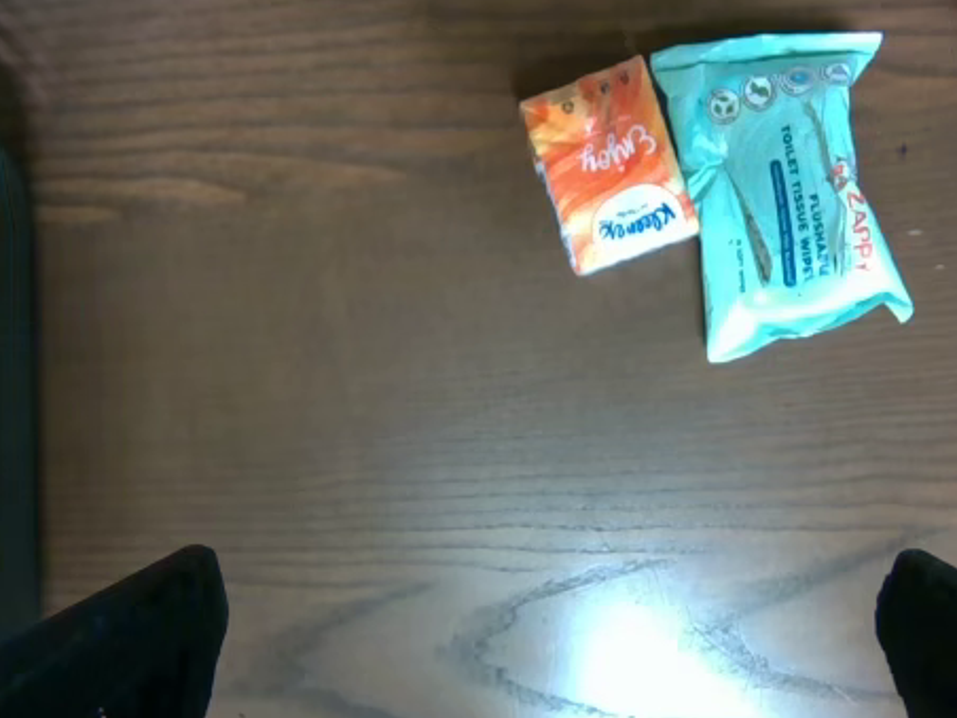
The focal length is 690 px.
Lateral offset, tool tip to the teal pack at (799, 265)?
3.7 inches right, more or less.

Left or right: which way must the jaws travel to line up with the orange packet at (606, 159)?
Looks like right.

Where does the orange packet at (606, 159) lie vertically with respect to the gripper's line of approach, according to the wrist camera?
0.7 inches up in the wrist view.

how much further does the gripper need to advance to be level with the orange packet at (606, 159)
Around 8.1 inches to go.

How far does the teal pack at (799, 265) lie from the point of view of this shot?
I'd say 10.1 inches.

